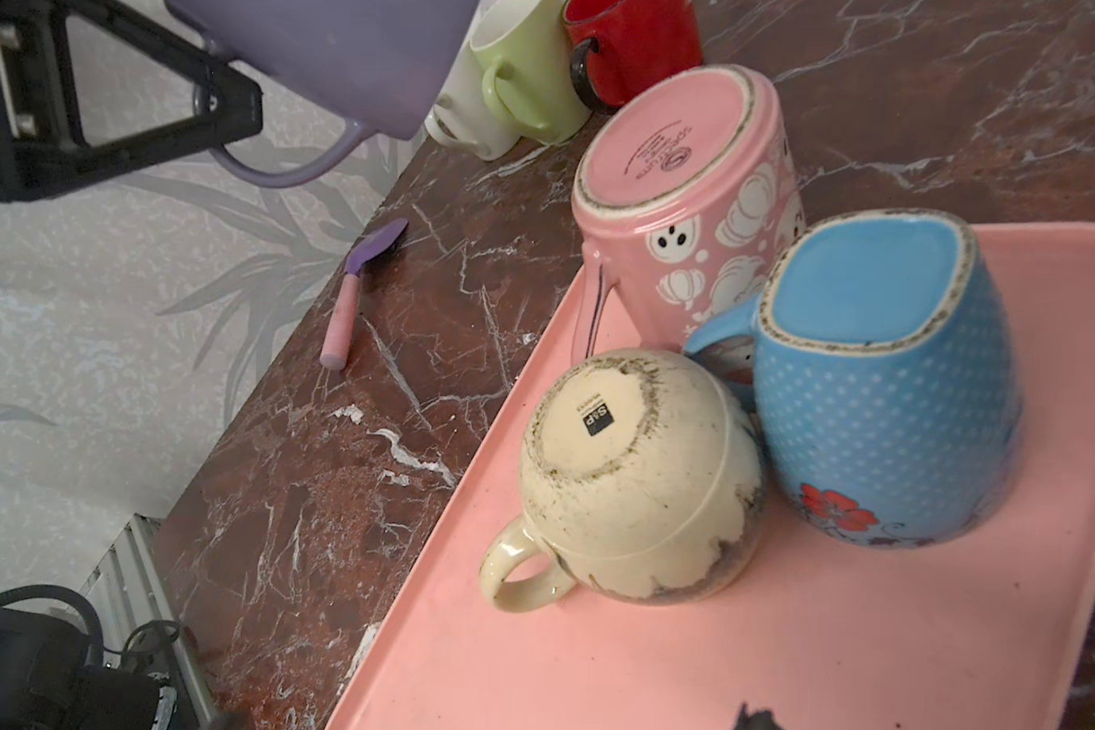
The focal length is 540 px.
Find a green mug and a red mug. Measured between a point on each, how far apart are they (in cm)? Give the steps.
Green mug: pixel (521, 45), depth ≈ 42.9 cm
Red mug: pixel (627, 16), depth ≈ 38.1 cm
Offset in the image plane ≈ 7.3 cm
Depth offset = 42.9 - 38.1 = 4.8 cm
Distance = sqrt(offset in the image plane^2 + depth offset^2) = sqrt(7.3^2 + 4.8^2) = 8.7 cm
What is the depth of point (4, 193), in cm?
15.9
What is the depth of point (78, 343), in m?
0.603
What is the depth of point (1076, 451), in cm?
19.1
